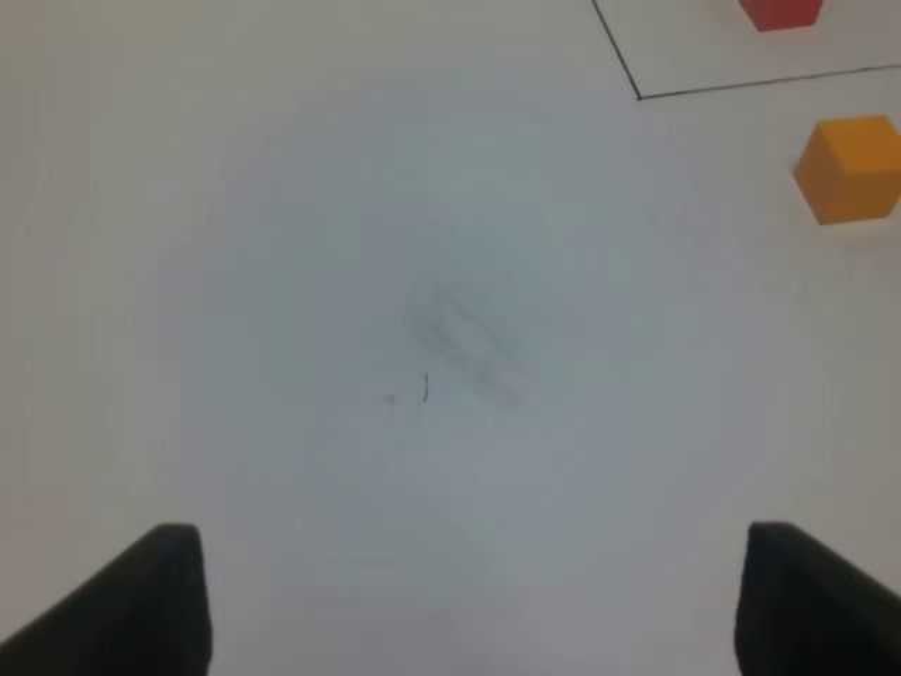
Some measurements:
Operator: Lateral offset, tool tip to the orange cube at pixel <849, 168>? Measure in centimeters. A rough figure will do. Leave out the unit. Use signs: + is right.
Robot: 20
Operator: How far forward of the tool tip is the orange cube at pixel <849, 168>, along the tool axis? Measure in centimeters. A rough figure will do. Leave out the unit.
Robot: 34
